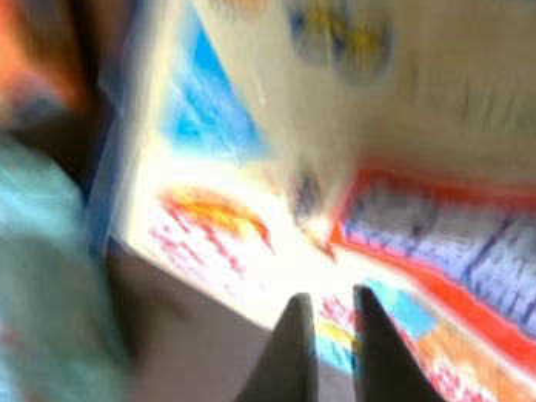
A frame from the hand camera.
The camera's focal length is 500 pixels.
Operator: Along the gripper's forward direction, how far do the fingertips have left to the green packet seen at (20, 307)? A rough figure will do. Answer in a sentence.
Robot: Along the gripper's pointing direction, the green packet seen at (20, 307) lies ahead of the fingertips by 2 inches.
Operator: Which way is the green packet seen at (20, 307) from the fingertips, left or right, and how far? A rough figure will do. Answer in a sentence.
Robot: The lateral offset of the green packet seen at (20, 307) from the gripper fingertips is 4 inches left.
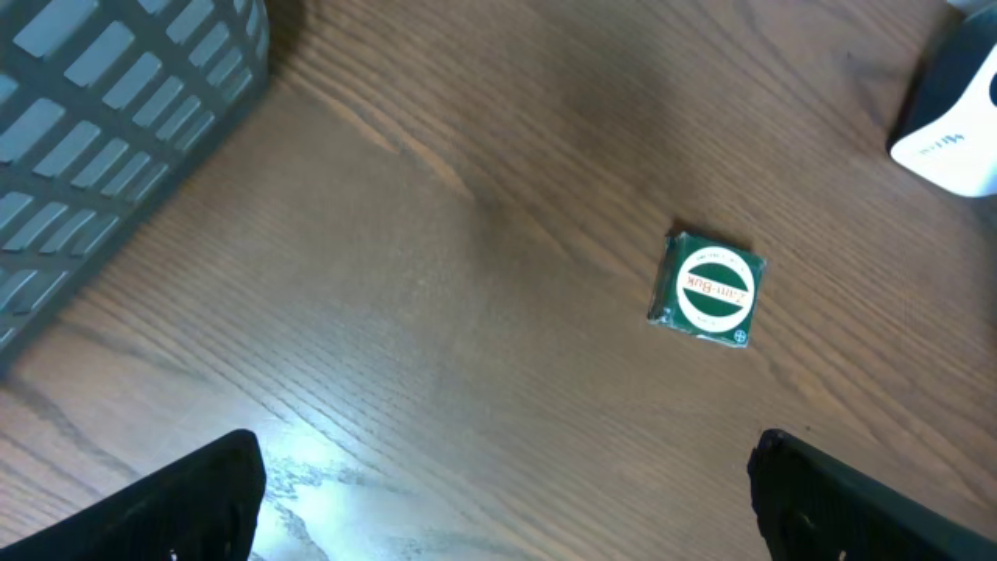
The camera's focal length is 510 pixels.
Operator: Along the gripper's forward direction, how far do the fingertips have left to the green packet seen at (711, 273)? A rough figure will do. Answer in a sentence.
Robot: Along the gripper's pointing direction, the green packet seen at (711, 273) lies ahead of the fingertips by 9 inches.
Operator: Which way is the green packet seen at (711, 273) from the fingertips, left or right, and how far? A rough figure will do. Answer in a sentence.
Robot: The lateral offset of the green packet seen at (711, 273) from the gripper fingertips is 5 inches right.
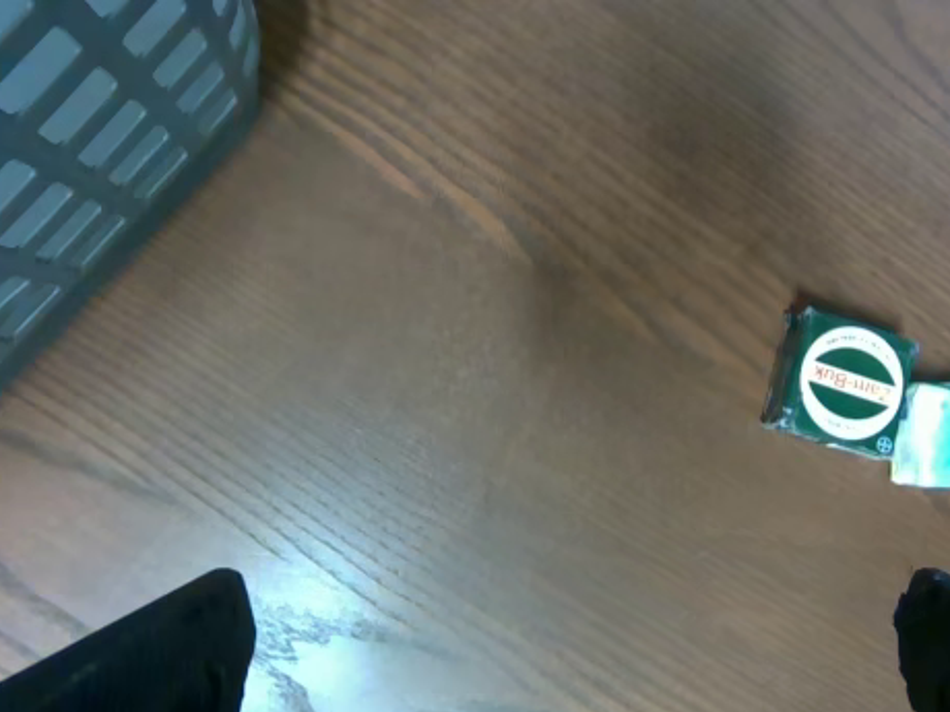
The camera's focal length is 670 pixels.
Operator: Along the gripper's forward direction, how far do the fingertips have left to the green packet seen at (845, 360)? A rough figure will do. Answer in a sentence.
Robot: Along the gripper's pointing direction, the green packet seen at (845, 360) lies ahead of the fingertips by 9 inches.
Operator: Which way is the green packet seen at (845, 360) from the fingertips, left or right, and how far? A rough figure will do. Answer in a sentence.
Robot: The lateral offset of the green packet seen at (845, 360) from the gripper fingertips is 5 inches right.
